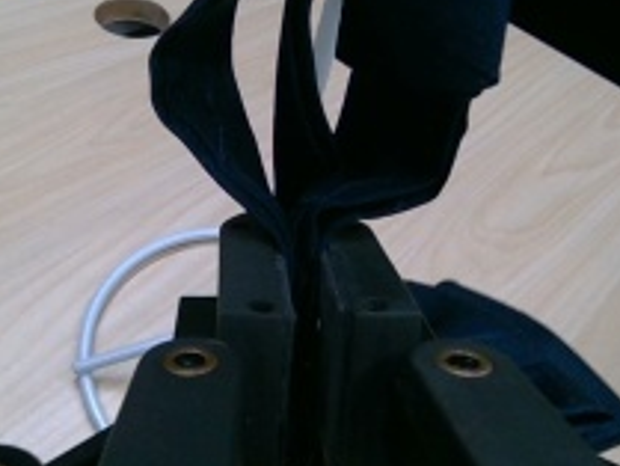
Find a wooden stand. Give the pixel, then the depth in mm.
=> I can't answer that: there isn't a wooden stand in the photo.
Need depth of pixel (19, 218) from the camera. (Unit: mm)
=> Estimated at 295 millimeters.
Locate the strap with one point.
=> (315, 135)
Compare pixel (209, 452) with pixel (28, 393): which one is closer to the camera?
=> It's pixel (209, 452).
